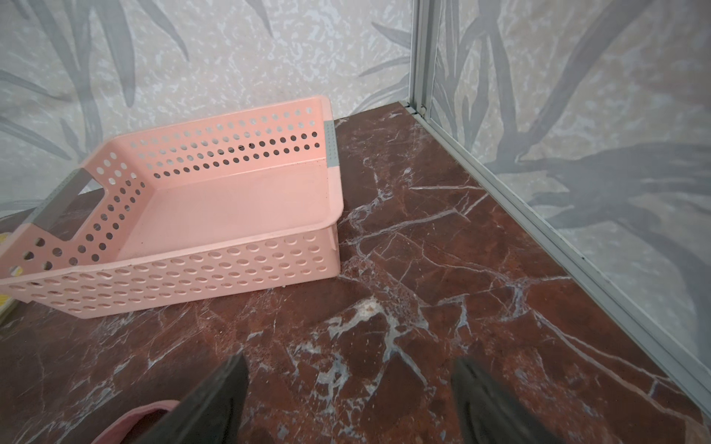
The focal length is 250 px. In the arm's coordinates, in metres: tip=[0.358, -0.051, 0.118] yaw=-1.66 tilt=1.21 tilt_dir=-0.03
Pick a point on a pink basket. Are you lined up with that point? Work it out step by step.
Pink basket: at (230, 207)
Spot straight below the gripper: (372, 413)
Gap right in the image: about -0.171 m
Gap up in the image: about 0.206 m
Image right, in the arm's axes = (cos(yaw), sin(yaw)) = (cos(-1.66), sin(-1.66)) = (-0.089, -0.996)
Image up, in the arm's axes = (-sin(yaw), cos(yaw)) = (0.996, -0.089)
Move = gap right * image right + gap up * image up = -0.171 * (-0.089, -0.996) + 0.206 * (0.996, -0.089) = (0.220, 0.152) m
New position = tip + move = (0.358, -0.051) + (0.220, 0.152) = (0.578, 0.101) m
Distance to move = sqrt(0.220^2 + 0.152^2) = 0.267 m
Lined up (within 0.02 m)? 0.267 >= 0.02, so no
